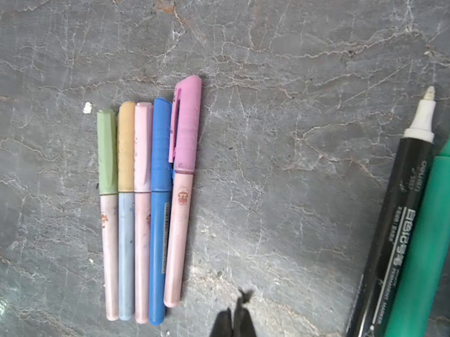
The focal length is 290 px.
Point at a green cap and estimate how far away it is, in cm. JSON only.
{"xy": [107, 125], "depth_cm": 20.1}
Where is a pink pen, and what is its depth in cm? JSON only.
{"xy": [187, 90], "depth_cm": 18.5}
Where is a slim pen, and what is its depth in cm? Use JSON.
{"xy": [410, 170], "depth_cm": 14.0}
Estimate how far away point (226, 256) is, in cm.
18.2
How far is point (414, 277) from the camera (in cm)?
13.6
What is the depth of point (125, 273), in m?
0.195
